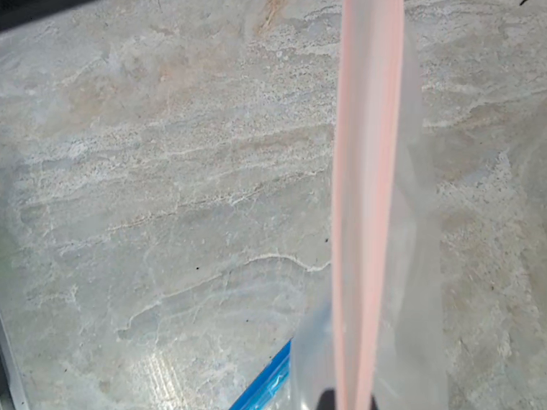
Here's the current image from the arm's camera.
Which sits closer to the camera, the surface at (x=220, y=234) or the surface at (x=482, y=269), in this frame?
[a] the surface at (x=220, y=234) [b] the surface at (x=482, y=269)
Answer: [b]
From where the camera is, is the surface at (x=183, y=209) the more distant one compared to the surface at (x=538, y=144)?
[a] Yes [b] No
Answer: [a]
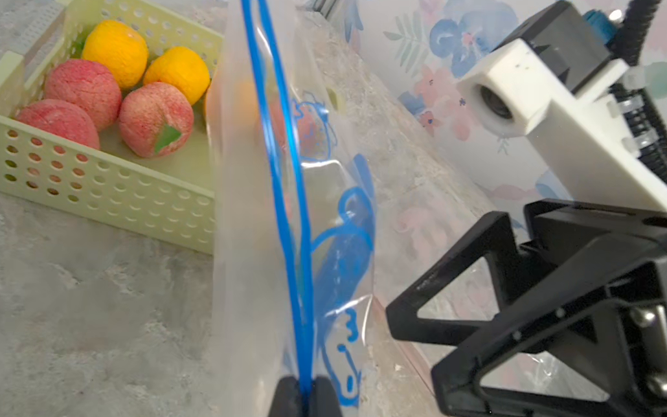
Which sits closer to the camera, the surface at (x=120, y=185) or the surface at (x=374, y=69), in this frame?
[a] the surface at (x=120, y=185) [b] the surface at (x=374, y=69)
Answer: [a]
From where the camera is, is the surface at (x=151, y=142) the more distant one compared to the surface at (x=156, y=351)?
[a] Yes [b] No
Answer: [a]
